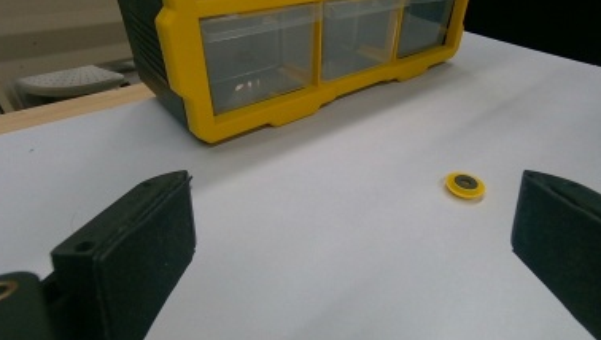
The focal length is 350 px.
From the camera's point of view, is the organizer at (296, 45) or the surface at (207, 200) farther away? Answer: organizer at (296, 45)
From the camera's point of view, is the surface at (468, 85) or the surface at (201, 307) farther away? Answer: surface at (468, 85)
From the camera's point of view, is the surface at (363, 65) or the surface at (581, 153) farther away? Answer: surface at (363, 65)
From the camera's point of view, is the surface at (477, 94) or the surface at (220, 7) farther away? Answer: surface at (477, 94)
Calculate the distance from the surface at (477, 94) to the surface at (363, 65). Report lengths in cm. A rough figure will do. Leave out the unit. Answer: 14
